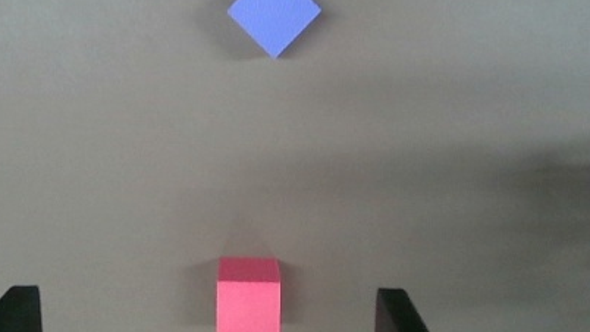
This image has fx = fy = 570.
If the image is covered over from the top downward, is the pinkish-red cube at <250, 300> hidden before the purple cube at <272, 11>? no
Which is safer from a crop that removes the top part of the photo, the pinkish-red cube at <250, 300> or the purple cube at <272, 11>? the pinkish-red cube
